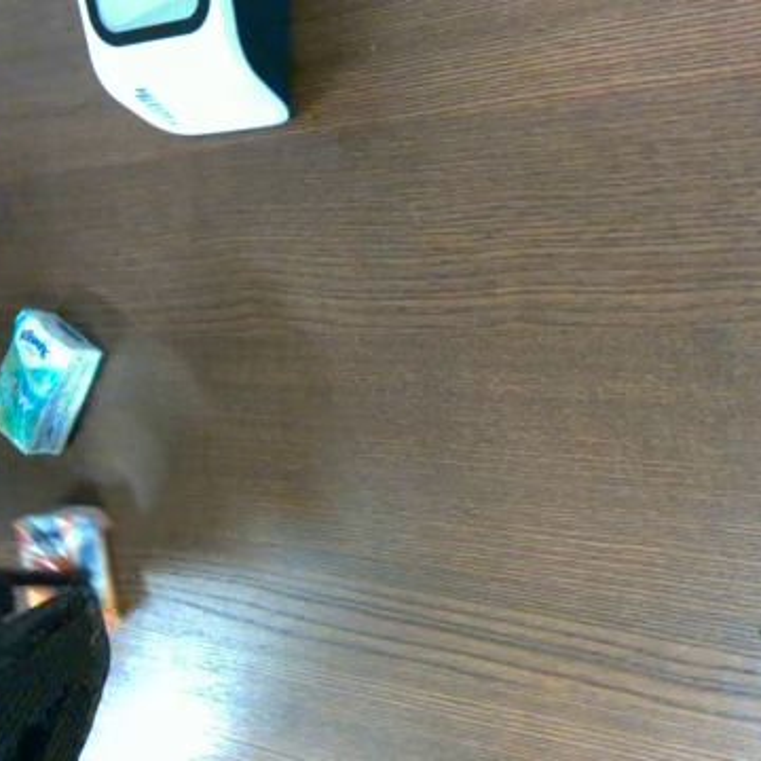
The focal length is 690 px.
The along-axis distance from the fingertips to the green tissue pack near (x=32, y=404) works out to 29.0 centimeters.
With the gripper as reference, the green tissue pack near (x=32, y=404) sits to the left.
